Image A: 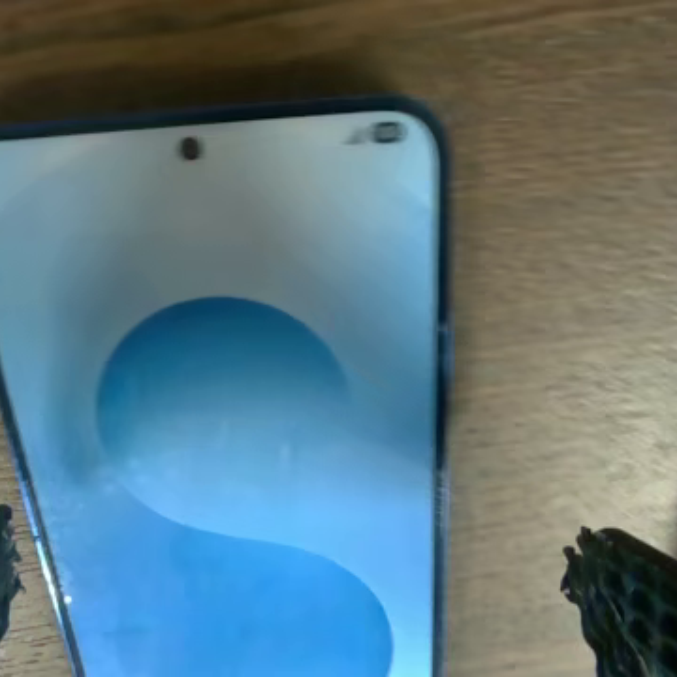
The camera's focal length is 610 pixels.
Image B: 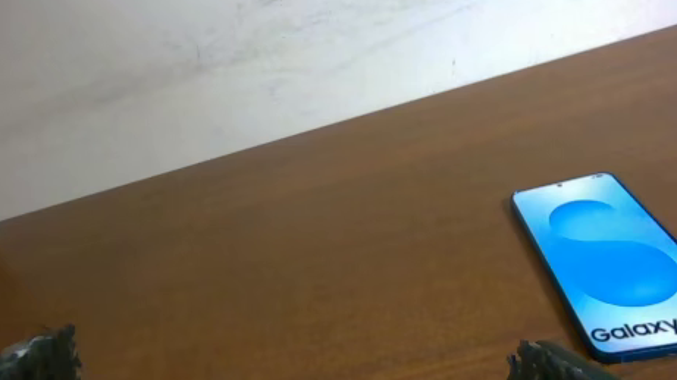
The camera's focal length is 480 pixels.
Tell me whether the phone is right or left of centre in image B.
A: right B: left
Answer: A
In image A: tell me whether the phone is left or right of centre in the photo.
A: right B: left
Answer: B
